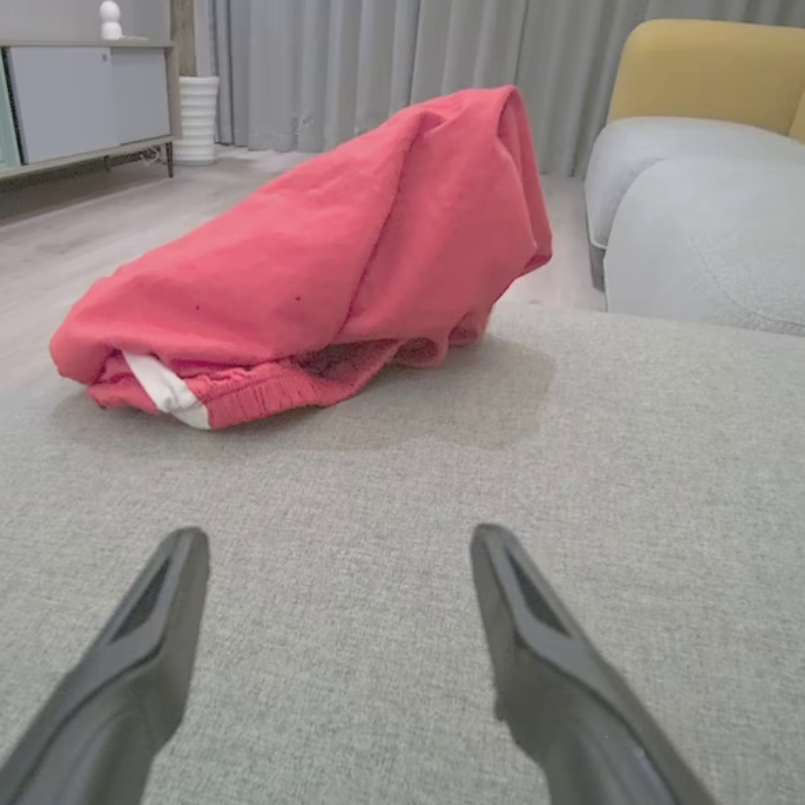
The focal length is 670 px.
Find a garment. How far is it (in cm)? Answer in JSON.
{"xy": [351, 273], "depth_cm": 27.6}
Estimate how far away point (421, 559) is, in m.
0.226
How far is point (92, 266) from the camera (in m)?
1.729
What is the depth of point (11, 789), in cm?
6.3
